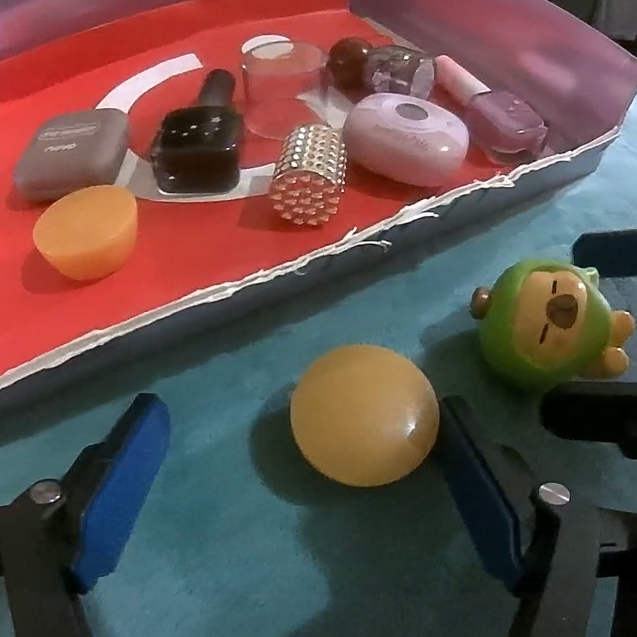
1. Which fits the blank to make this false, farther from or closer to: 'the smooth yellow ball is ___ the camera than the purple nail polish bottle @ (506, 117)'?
farther from
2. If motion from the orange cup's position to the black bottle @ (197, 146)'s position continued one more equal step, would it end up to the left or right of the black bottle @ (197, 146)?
right
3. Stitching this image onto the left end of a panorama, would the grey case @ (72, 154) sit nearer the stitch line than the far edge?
no
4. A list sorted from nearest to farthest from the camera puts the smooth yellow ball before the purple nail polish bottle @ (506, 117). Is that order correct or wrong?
correct
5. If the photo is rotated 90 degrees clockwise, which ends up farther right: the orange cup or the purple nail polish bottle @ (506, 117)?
the purple nail polish bottle
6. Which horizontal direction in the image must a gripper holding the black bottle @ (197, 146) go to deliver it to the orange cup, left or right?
left
